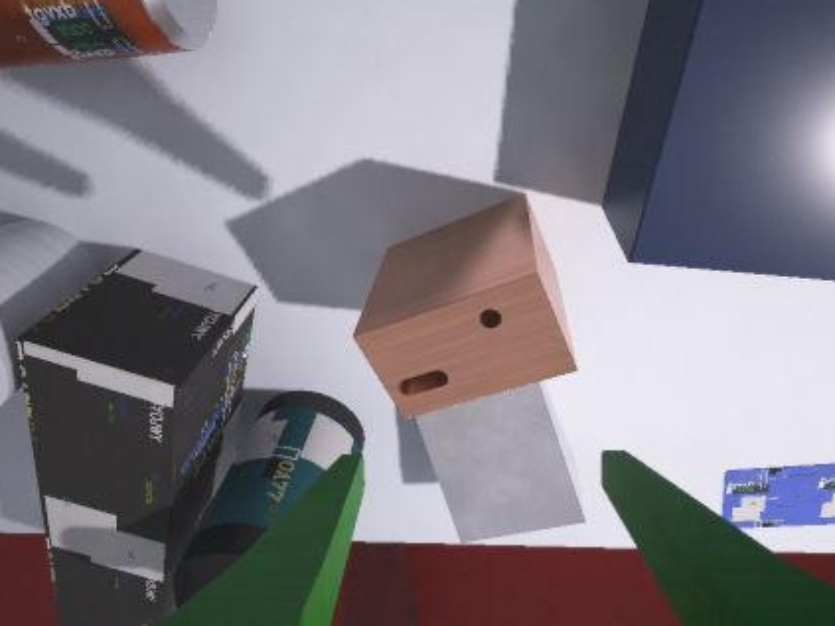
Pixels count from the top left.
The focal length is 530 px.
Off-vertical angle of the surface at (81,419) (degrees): 90
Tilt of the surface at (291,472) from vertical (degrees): 0
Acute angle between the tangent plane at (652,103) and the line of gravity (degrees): 0
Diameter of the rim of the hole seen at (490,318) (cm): 0.8
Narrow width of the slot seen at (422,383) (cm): 0.8
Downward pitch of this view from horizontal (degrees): 57
